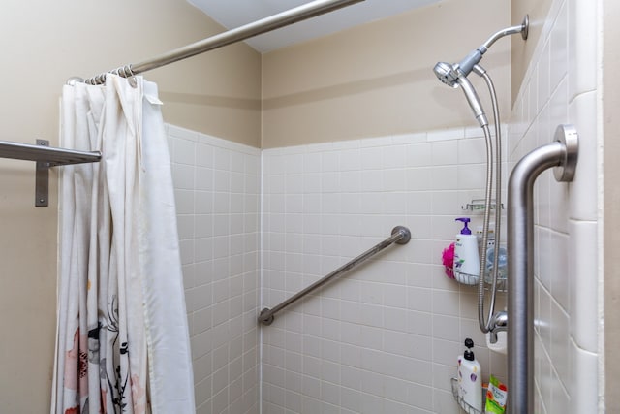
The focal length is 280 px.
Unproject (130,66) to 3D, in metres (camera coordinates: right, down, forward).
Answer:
(-0.48, -0.37, 0.74)

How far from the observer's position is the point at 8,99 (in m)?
0.68

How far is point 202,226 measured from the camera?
3.93 feet

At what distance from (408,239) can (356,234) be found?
0.23 m

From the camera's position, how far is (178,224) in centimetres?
110

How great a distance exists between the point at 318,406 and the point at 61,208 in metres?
1.33

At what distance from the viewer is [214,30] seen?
1.27m

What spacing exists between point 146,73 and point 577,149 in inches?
47.2

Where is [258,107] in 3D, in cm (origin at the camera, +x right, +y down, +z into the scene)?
(-28, -54, 152)

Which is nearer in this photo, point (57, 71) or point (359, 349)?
point (57, 71)

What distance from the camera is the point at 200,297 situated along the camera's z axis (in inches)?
46.4

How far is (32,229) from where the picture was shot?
2.37ft

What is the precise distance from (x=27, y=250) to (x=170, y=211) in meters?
0.37

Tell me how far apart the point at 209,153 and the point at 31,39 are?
2.02ft

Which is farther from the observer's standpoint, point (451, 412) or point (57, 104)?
point (451, 412)

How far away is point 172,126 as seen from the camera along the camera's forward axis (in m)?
1.09

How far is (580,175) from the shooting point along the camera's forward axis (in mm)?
317

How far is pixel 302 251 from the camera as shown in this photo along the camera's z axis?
1.41m

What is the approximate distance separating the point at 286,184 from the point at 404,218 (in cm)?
62

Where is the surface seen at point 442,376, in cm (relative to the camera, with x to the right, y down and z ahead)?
(53, 68, 112)

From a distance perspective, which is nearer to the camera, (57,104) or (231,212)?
(57,104)
